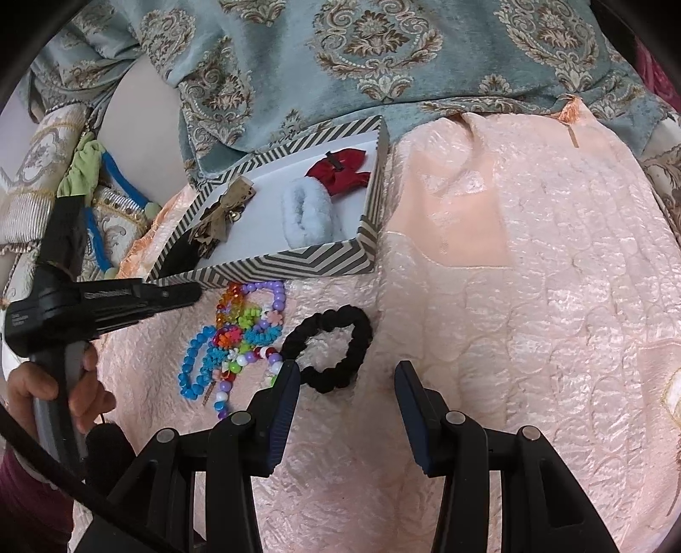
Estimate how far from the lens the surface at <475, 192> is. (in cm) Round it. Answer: Somewhere near 19 cm.
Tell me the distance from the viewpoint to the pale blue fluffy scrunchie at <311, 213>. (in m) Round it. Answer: Close to 0.19 m.
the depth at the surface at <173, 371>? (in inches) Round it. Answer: I'd say 9 in.
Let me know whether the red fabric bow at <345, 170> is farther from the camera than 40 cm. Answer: no
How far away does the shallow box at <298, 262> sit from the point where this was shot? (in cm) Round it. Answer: Looks like 19 cm.
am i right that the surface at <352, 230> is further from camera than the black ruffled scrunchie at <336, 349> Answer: yes
